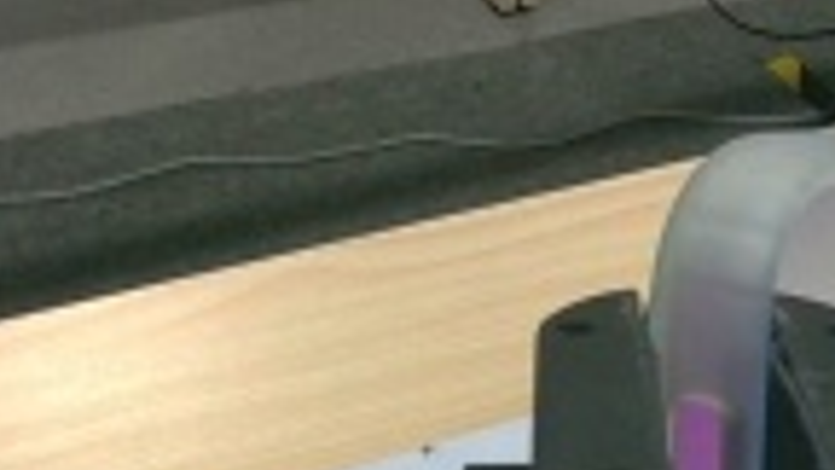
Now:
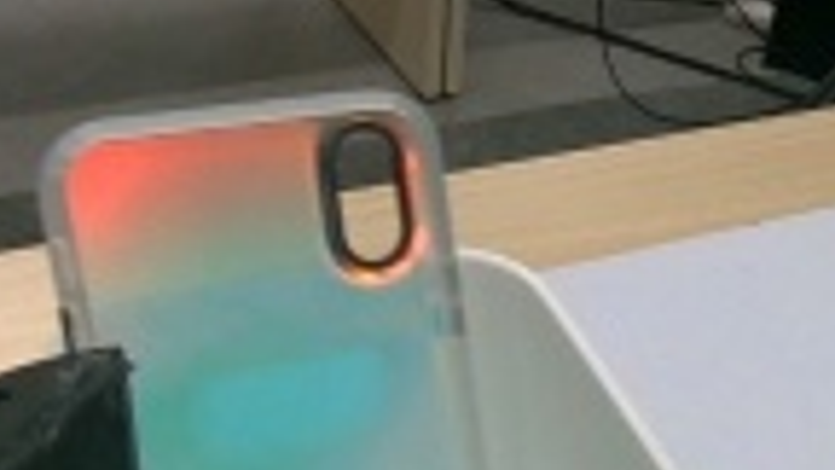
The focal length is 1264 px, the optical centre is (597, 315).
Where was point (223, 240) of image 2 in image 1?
out of view
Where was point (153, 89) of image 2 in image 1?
[210, 6]
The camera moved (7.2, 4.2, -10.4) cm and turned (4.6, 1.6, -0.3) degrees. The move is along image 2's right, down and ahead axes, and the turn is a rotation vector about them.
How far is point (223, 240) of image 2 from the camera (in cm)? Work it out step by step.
In image 1: out of view, so can't triangulate
Depth: about 23.0 cm
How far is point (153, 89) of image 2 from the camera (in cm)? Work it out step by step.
In image 1: (210, 6)
Lens distortion: small
With the camera's turn undone = (210, 6) rotated by (-4.6, -1.6, 0.3) degrees = (179, 107)
Shift in x = 179 - 153 = 26 px
Pixels from centre = 179 - 597 = -418 px
Depth = (focal length * move right - pixels from centre * move ahead) / shift = (1264 * 7.2 - (-418) * (-10.4)) / 26 = (9100.8 - 4347.2) / 26 = 4753.6 / 26 = 182.8 cm
